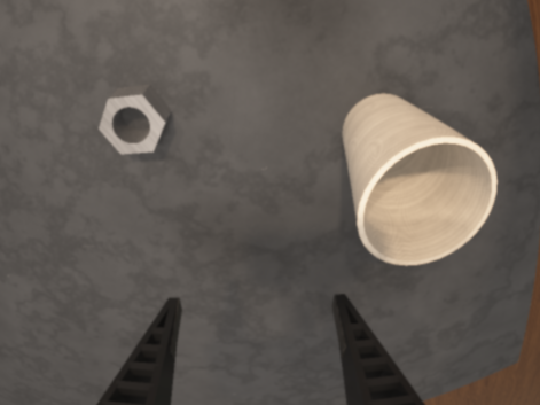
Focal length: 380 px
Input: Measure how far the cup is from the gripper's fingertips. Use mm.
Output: From the end effector fingertips to the cup it is 141mm.
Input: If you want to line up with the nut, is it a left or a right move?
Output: The nut lies to the gripper's left.
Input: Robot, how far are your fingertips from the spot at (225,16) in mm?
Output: The distance separating the spot at (225,16) from the fingertips is 160mm.
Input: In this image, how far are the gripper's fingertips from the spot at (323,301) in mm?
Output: The distance separating the spot at (323,301) from the fingertips is 213mm.
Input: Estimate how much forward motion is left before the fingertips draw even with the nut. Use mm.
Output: The forward offset of the nut from the gripper's fingertips along the tool axis is 121mm.
